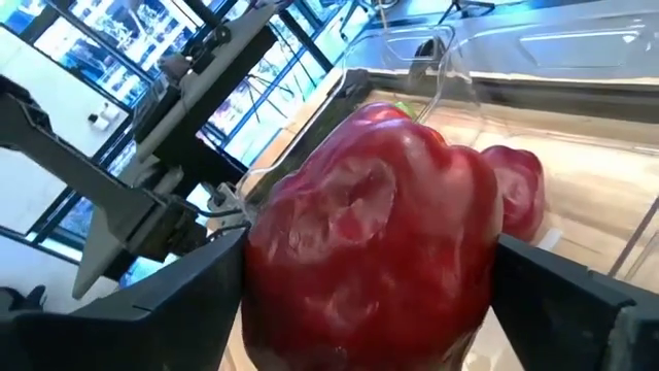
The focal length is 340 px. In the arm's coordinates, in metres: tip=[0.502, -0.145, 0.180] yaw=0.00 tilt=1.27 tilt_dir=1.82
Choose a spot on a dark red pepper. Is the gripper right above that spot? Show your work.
Dark red pepper: pixel (381, 237)
Going straight down, the gripper lands at: (369, 243)
Error right in the image ~ 0.014 m
Error up in the image ~ -0.017 m
Image right, in the arm's axes = (cos(yaw), sin(yaw)) = (cos(0.00), sin(0.00)) = (1.000, 0.000)
Image up, in the arm's axes = (-sin(yaw), cos(yaw)) = (0.000, 1.000)
Move = error right * image right + error up * image up = 0.014 * (1.000, 0.000) + (-0.017) * (0.000, 1.000) = (0.014, -0.017) m
Goal = tip + move = (0.502, -0.145) + (0.014, -0.017) = (0.516, -0.162) m
Distance to move = sqrt(0.014**2 + (-0.017)**2) = 0.022 m
Lined up (within 0.02 m)? 0.022 >= 0.02, so no
